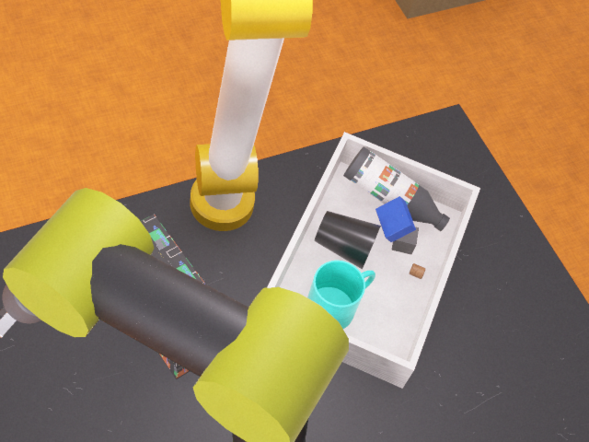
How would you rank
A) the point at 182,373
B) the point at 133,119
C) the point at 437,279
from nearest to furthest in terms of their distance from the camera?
1. the point at 182,373
2. the point at 437,279
3. the point at 133,119

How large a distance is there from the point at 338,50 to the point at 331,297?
1.419 m

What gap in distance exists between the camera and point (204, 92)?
258.8 cm

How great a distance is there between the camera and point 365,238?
1474mm

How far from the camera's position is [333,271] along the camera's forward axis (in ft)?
4.767

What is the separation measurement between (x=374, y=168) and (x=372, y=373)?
1.164 feet

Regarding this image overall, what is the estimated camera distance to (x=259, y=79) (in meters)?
1.138

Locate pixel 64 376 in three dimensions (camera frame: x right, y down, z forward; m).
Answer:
(-0.352, 0.238, 1.365)

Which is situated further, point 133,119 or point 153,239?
point 133,119

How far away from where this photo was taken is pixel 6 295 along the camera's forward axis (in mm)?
1064

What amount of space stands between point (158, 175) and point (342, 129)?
0.555 metres

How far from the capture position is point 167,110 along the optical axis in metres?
2.534

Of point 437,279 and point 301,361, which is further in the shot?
point 437,279

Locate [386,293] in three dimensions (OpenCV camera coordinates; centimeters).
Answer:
(15.7, 12.3, 151.4)

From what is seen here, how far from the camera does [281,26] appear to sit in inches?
39.70

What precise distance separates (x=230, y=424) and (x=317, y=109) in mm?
1829

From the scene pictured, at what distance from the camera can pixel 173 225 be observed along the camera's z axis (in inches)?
60.33
